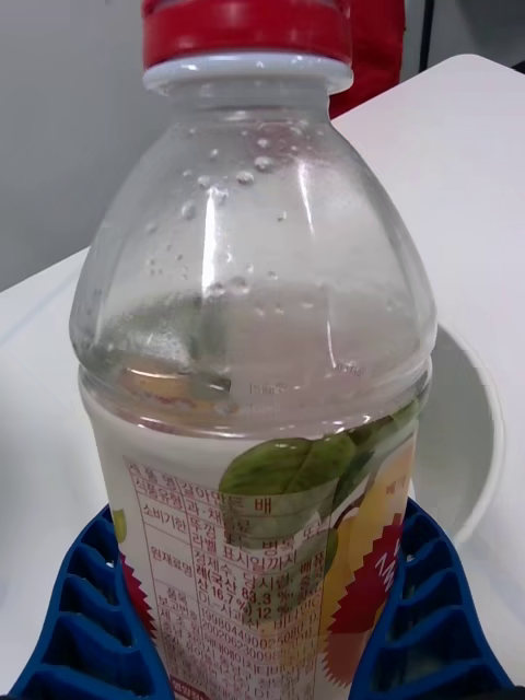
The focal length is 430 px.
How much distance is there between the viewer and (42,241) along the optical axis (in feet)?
4.74

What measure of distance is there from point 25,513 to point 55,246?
3.920ft

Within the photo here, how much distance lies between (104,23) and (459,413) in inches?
54.34

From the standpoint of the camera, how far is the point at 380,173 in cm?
71.3

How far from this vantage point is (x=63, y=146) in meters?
1.29

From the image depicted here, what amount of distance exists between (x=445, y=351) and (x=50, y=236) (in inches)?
58.36

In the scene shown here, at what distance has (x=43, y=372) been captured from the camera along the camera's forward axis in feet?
2.07

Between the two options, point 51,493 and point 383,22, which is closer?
point 51,493

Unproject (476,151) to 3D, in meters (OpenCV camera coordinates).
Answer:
(0.356, -0.329, 0.693)

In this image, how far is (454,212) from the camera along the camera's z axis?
2.078ft

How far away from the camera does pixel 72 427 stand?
1.875ft

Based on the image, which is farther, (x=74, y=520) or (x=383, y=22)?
(x=383, y=22)

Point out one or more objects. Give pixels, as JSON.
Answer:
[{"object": "plastic bottle", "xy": [257, 361]}]

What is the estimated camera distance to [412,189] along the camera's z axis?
0.68 m

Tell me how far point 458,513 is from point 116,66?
1444 mm

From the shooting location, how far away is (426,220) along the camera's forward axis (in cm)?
63.7

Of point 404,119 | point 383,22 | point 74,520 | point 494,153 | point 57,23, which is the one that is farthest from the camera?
point 57,23

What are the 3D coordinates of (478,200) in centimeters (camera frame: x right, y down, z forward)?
(32.9, -22.8, 63.6)
